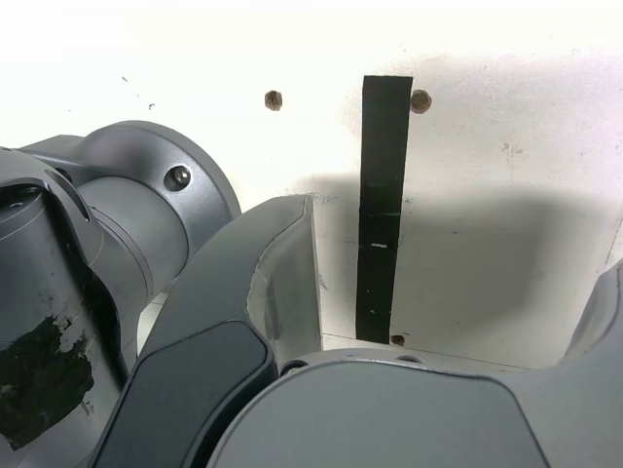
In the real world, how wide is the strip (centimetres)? 2.0 centimetres
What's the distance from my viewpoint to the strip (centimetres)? 18.3 centimetres
